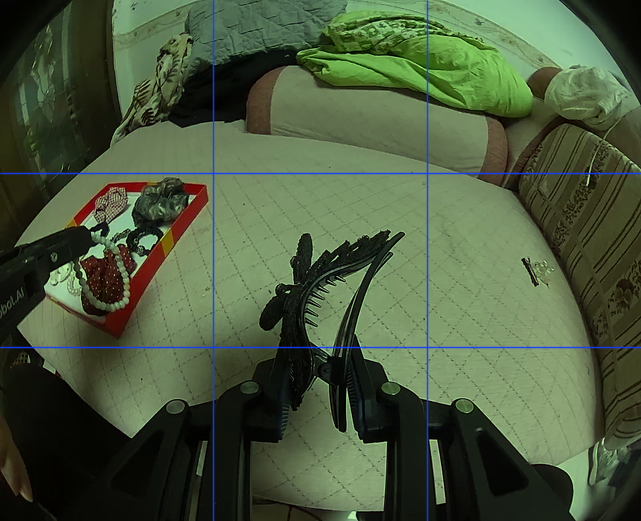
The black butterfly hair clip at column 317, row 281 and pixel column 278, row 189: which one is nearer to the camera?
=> The black butterfly hair clip at column 317, row 281
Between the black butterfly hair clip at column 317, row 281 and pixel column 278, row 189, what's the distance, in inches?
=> Approx. 13.0 in
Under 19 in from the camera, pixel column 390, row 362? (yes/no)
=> Yes
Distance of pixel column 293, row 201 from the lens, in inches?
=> Approx. 15.0 in
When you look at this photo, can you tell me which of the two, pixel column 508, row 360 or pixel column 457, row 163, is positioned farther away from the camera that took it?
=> Pixel column 457, row 163
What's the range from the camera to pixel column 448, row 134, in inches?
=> Approx. 20.5 in
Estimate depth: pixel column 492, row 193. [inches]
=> Approx. 20.1 in
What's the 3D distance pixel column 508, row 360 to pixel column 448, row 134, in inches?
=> Approx. 23.1 in
